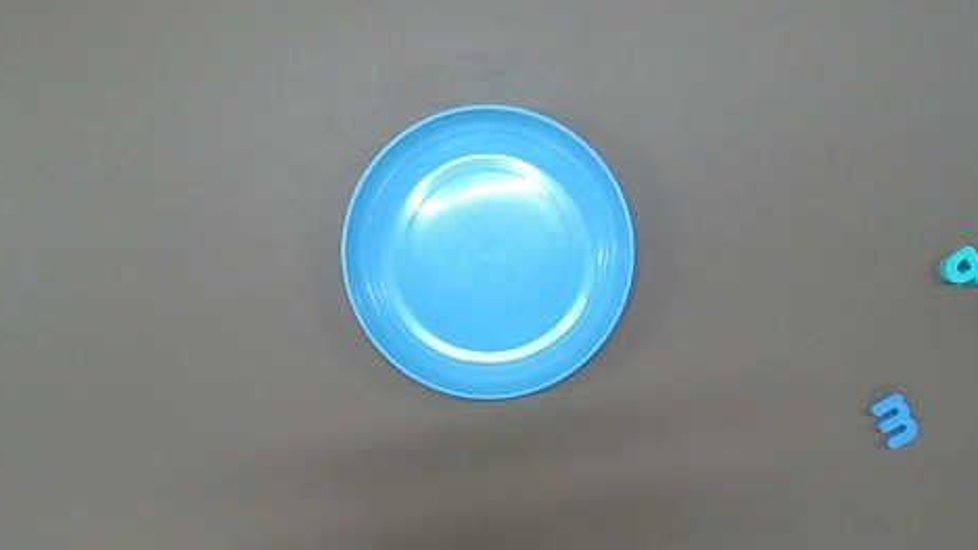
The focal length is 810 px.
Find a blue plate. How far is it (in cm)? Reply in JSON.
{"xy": [487, 235], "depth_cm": 56.3}
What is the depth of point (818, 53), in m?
0.548
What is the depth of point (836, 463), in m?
0.587
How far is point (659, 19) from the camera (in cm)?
54.7
